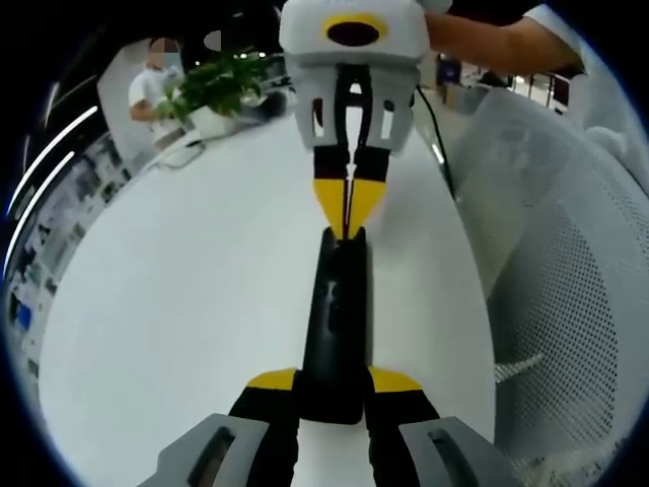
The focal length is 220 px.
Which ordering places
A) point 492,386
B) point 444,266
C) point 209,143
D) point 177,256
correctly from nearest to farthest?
point 492,386 < point 444,266 < point 177,256 < point 209,143

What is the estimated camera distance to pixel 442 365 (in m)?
0.119

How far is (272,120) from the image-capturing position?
0.550m

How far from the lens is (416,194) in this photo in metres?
0.230

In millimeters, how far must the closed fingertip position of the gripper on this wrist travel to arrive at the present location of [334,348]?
4

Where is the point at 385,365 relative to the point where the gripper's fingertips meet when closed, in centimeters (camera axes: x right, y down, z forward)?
(3.5, 1.7, 0.1)

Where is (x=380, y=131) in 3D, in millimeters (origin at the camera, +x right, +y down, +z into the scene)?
(29, -84, 119)

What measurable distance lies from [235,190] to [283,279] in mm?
192

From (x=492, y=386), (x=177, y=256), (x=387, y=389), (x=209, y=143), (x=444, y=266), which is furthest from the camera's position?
(x=209, y=143)

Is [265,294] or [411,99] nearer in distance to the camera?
[411,99]

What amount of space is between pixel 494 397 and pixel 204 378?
0.699 feet

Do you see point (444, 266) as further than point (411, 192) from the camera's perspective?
No

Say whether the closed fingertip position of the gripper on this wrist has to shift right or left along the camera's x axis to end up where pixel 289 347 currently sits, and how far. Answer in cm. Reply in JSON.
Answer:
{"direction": "left", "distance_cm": 3.0}

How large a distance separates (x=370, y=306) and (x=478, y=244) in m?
0.142

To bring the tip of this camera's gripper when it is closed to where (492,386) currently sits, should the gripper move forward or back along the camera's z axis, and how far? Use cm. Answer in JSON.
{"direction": "back", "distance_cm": 2.4}

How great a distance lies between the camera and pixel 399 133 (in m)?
0.119

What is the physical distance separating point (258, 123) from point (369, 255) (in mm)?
603

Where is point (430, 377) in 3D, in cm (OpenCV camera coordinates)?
(6.1, 7.6, 11.5)

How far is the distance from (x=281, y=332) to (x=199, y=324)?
8.0cm

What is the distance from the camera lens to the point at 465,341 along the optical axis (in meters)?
0.125

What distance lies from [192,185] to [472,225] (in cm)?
46.6

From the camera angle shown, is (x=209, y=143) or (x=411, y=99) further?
(x=209, y=143)

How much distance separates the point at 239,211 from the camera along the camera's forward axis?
245 mm

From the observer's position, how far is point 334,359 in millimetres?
121

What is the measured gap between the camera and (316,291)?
15.4 cm

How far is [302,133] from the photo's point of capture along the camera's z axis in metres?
0.122

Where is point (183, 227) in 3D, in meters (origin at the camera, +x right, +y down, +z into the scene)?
(-0.216, -0.047, 0.245)
